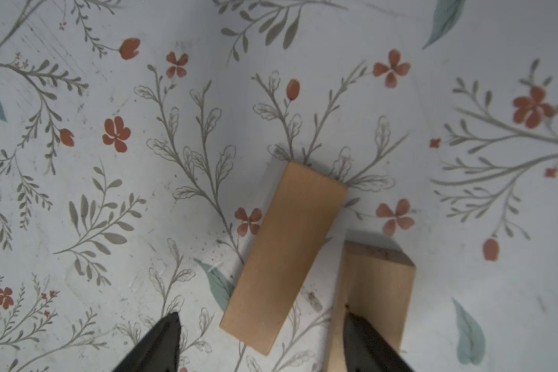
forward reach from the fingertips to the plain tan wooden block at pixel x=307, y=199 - 24 mm
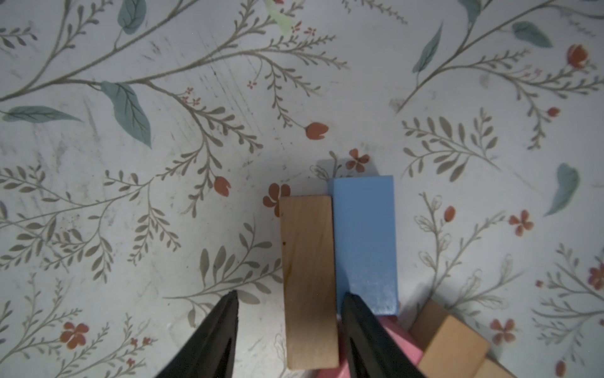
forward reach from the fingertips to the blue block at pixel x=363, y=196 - 25 mm
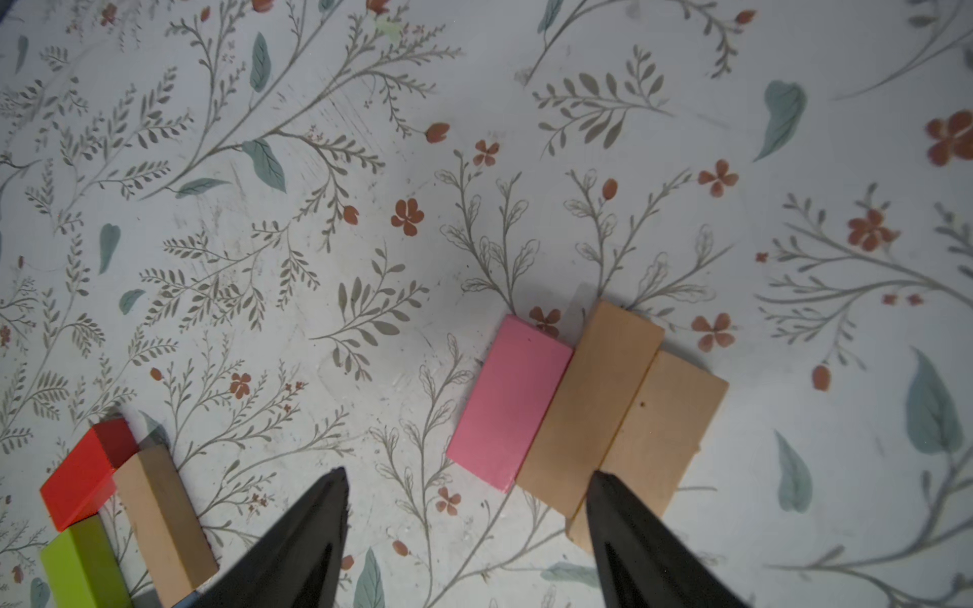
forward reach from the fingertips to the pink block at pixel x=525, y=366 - 47 mm
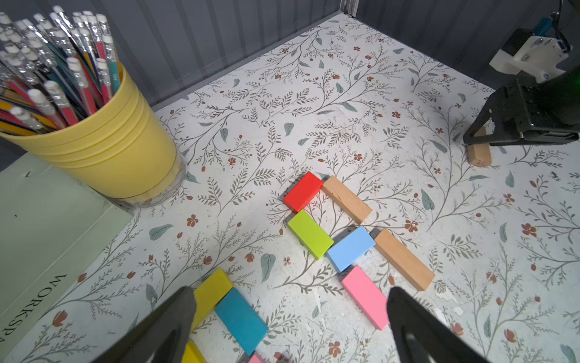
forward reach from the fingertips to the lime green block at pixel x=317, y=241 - 143 mm
